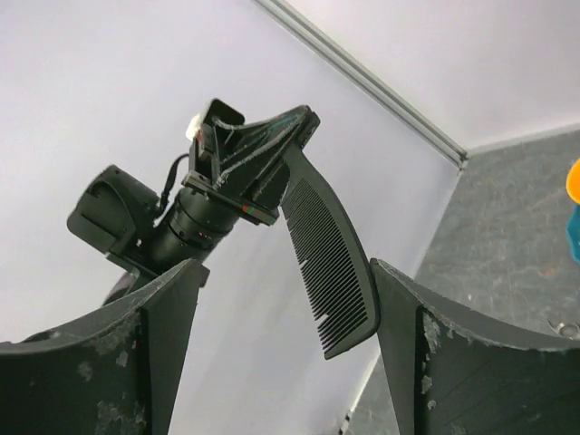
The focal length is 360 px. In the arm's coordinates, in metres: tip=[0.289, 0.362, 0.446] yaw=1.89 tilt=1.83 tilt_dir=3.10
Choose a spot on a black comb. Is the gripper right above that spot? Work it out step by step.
Black comb: pixel (339, 281)
Spot straight below the gripper: (332, 297)
Error right in the image ~ 0.007 m
Error up in the image ~ 0.003 m
Image right, in the arm's axes = (cos(yaw), sin(yaw)) = (cos(1.89), sin(1.89)) = (-0.314, 0.949)
Image up, in the arm's axes = (-sin(yaw), cos(yaw)) = (-0.949, -0.314)
Move = error right * image right + error up * image up = 0.007 * (-0.314, 0.949) + 0.003 * (-0.949, -0.314) = (-0.005, 0.006) m
New position = tip + move = (0.289, 0.362) + (-0.005, 0.006) = (0.284, 0.368) m
Length of the move = sqrt((-0.005)**2 + 0.006**2) = 0.008 m
Lined up (within 0.02 m)? 0.008 < 0.02, so yes
